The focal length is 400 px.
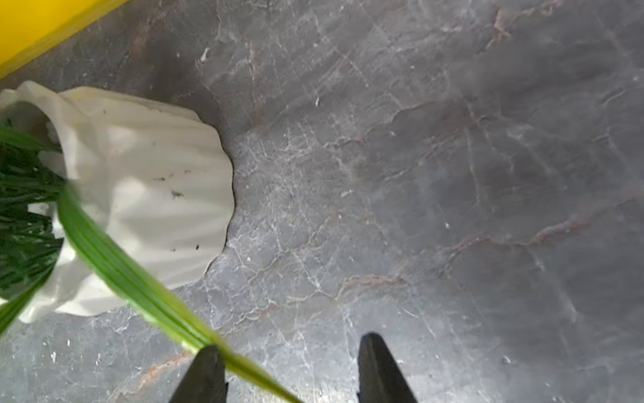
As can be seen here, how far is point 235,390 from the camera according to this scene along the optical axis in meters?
0.199

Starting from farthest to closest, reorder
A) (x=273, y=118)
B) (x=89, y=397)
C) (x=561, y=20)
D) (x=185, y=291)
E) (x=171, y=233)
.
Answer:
(x=89, y=397) > (x=185, y=291) > (x=273, y=118) > (x=171, y=233) > (x=561, y=20)

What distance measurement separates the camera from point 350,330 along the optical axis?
17.4cm

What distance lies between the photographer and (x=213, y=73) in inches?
7.86

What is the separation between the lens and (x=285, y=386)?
187 millimetres

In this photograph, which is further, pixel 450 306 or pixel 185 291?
pixel 185 291

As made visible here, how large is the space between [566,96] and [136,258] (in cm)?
16.0

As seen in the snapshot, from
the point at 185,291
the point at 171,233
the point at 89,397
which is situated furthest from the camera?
the point at 89,397

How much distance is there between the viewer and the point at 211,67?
200 millimetres

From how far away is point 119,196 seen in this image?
5.43 inches

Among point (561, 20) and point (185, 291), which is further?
point (185, 291)

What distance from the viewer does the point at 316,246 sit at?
0.586 feet

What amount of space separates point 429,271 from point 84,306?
0.133 m

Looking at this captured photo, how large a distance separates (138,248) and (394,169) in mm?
103

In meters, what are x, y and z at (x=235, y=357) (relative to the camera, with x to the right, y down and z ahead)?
(-0.028, 0.045, 0.129)

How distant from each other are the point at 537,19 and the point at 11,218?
0.614 feet

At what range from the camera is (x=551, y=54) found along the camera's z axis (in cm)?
13.9

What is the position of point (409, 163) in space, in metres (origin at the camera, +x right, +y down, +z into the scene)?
(0.033, -0.015, 0.160)

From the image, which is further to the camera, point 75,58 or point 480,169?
point 75,58

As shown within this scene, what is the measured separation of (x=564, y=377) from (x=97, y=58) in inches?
11.02

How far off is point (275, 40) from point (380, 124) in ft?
0.213

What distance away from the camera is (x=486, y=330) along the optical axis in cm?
15.2

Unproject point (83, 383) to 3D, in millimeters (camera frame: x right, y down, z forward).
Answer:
(-151, 105, 249)
